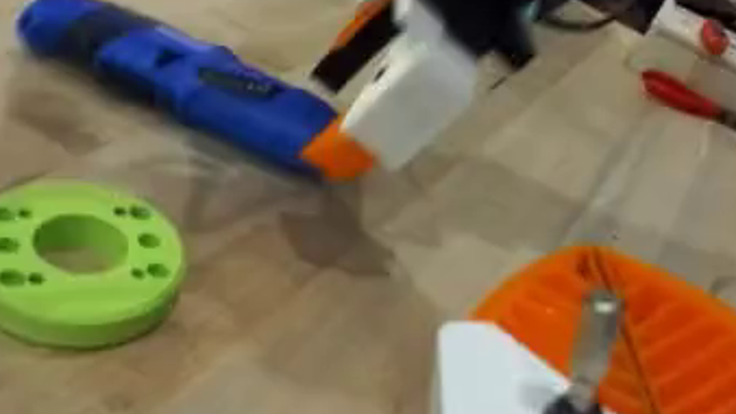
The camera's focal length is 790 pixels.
Which one's nearer, pixel <423, 343> or pixel <334, 188>?
=> Pixel <423, 343>.
Guess how far pixel <268, 343> is from the lens. In m, please.
=> Around 0.358 meters.
Can you tell how far pixel <29, 136> is from the camera, in m?
=> Around 0.419 meters.
Camera-to-pixel <151, 240> range, in m?
=> Around 0.361 meters.
For this image, determine the depth of pixel <197, 140>. In m, please.
=> Around 0.464 meters.
What's the camera depth reading for pixel <730, 66>, in m?
=> Around 0.773 meters.
